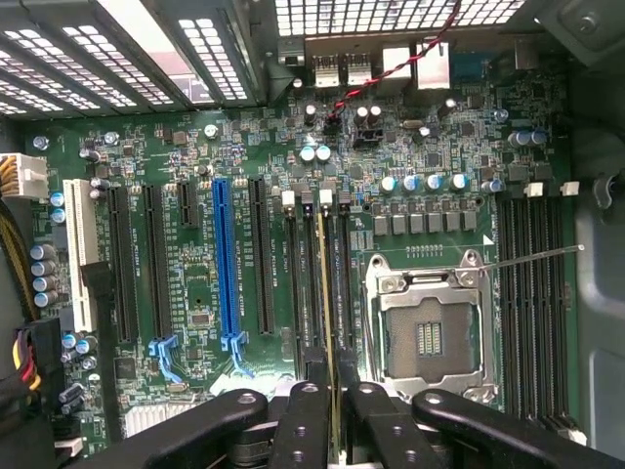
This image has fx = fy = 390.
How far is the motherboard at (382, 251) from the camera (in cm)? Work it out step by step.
Physical size: about 31.3 cm
Endpoints: (54, 279), (572, 236)
Size in pixels = sqrt((572 - 54)^2 + (279 - 236)^2) = 520 px
Distance from the camera = focal length * physical size / size in pixels = 390 * 31.3 / 520 = 23.5 cm
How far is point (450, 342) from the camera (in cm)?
22.8
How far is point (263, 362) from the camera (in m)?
0.230
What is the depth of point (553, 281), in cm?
22.9
